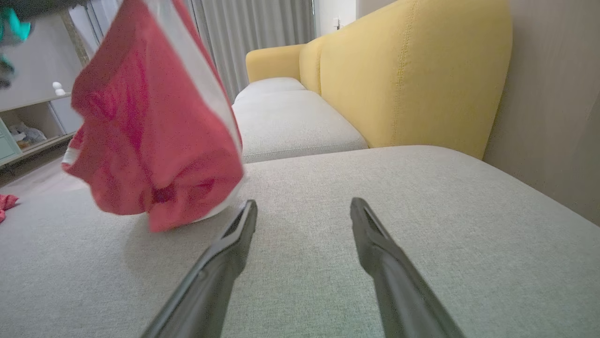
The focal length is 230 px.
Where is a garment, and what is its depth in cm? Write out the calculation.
Pixel: (154, 140)
Edges: (108, 31), (179, 225)
Span in the image = √((179 - 108)² + (225 - 31)²) = 207 px
Actual span ≈ 18.1 cm
Depth = focal length · actual span / span in the image = 230 · 18.1 / 207 = 20.1 cm
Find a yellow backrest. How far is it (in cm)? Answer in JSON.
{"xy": [422, 70], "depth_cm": 52.9}
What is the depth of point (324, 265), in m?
0.225
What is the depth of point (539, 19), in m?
0.478
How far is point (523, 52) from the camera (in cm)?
52.6
